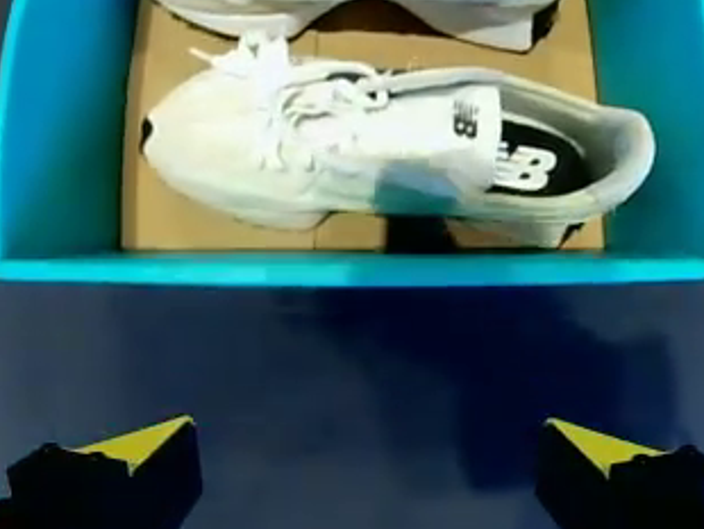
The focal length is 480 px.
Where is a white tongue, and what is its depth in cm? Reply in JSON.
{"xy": [441, 128], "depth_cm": 21.7}
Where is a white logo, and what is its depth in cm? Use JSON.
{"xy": [523, 166], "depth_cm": 27.8}
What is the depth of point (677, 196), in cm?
23.4
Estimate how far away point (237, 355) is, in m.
0.327
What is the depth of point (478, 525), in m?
0.337
